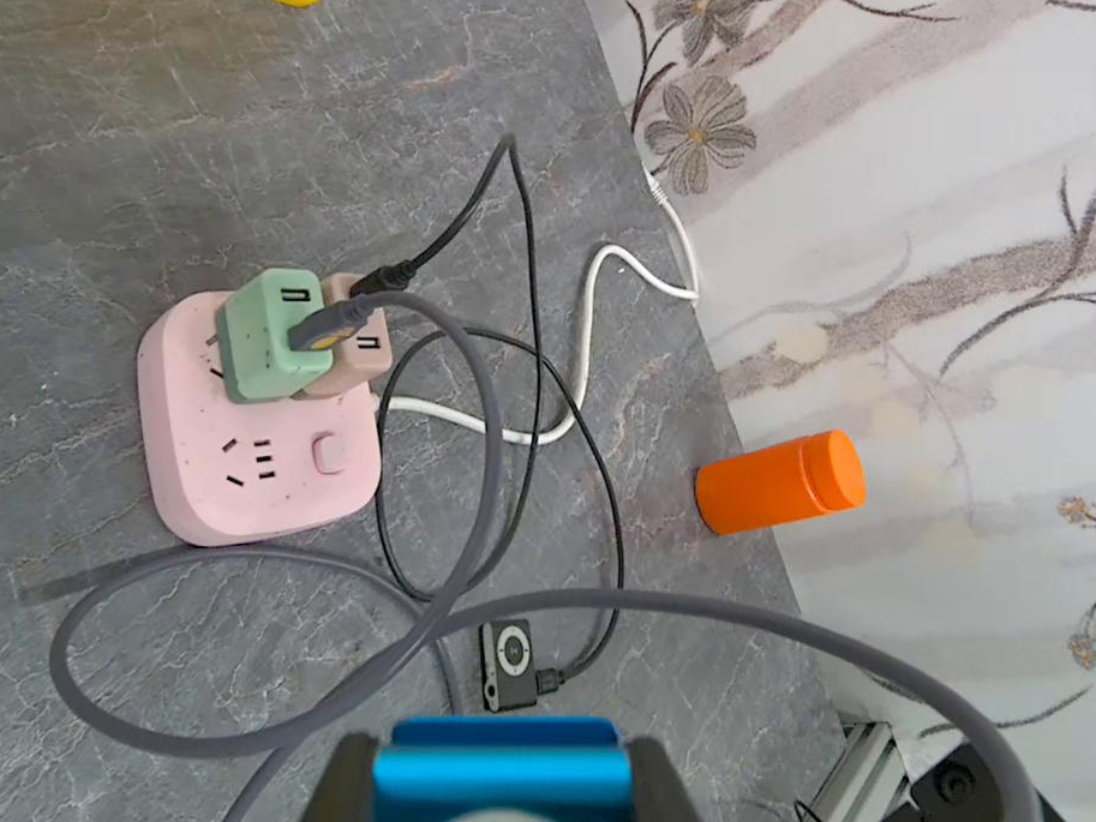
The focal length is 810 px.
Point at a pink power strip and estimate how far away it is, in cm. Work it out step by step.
Position in the image: (256, 469)
Endpoints: (143, 428), (372, 397)
Span in pixels = sqrt((372 - 143)**2 + (428 - 397)**2) = 231 px
Actual span ~ 10.3 cm
Depth = focal length * actual span / span in pixels = 810 * 10.3 / 231 = 36.1 cm
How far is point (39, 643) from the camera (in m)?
0.285
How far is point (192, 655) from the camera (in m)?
0.321
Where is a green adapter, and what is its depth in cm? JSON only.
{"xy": [264, 370], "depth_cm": 30.8}
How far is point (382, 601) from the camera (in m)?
0.393
